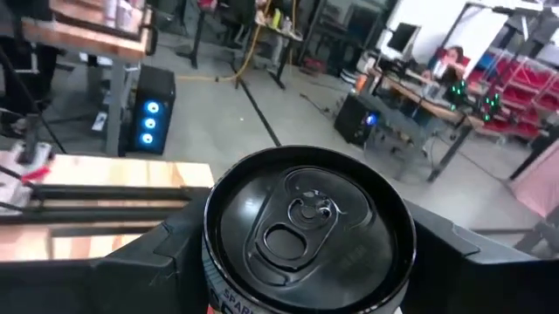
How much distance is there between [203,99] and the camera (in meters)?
3.17

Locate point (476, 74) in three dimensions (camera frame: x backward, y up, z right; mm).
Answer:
(-3826, 1100, 2710)

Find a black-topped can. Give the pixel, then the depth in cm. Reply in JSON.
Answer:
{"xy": [306, 218], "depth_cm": 8.0}

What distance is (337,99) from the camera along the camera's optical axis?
4.79 m

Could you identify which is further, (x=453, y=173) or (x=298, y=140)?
(x=453, y=173)

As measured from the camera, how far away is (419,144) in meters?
3.01

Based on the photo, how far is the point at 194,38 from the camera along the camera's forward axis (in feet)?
14.88

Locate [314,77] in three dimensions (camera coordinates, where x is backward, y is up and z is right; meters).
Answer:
(-5.504, 1.515, 0.724)

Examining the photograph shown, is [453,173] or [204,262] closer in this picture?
[204,262]

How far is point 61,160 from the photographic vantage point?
56.5 cm

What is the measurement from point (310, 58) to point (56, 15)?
4.42 m

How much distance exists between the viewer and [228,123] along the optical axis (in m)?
2.89

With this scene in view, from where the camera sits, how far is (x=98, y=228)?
467mm

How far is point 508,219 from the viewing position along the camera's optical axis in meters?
3.00

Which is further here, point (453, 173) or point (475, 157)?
point (475, 157)

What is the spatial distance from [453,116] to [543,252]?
1290mm

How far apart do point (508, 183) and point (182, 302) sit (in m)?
4.95

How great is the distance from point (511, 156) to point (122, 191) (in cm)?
624.3
